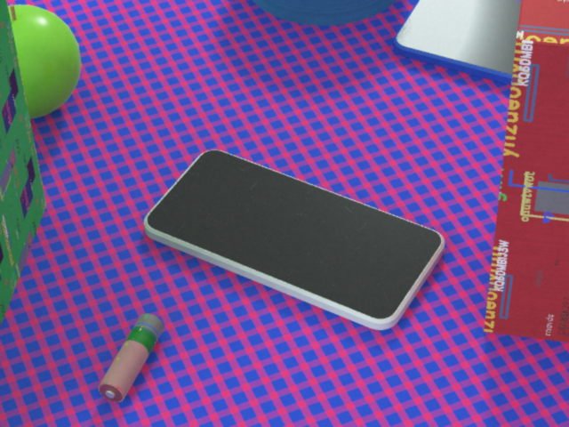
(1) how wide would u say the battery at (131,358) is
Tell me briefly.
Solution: For the battery at (131,358), the width is 1.4 cm.
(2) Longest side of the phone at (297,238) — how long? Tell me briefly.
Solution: The estimate for the length of the phone at (297,238) is 15.9 cm.
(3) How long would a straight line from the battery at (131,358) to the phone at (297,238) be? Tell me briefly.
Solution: distance from the battery at (131,358) to the phone at (297,238) is roughly 12.3 cm
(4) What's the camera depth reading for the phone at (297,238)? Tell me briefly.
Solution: The estimated depth of the phone at (297,238) from the camera is 81.7 cm.
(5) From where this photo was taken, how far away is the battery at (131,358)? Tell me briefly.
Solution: Along the camera's viewing axis, the battery at (131,358) is 75.2 cm out.
